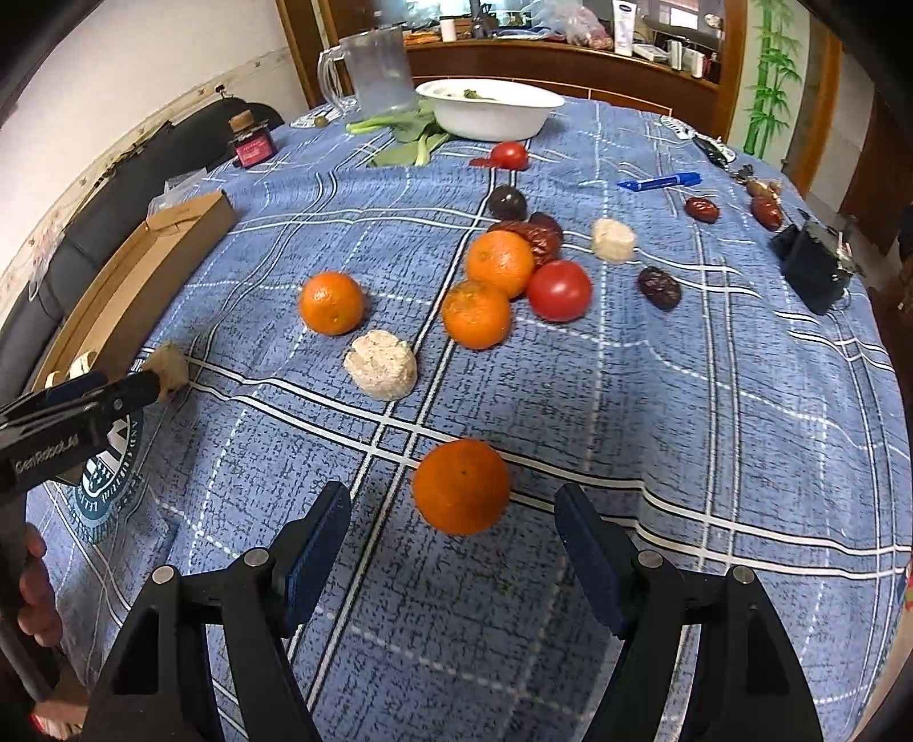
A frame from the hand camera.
- Does `assert z(the red jar) >= z(the red tomato near (559, 290))` pass, with z the distance along the camera's optical axis?
(a) no
(b) yes
- (b) yes
- If some code reports x(the red tomato near (559, 290)) > x(the red jar) for this photo, which way across the image, right or left, does its x-axis run?
(a) right
(b) left
- (a) right
- If the orange near (461, 487) and the red jar traded places, would the red jar then be on the left or right of the orange near (461, 487) in the photo?
(a) right
(b) left
- (a) right
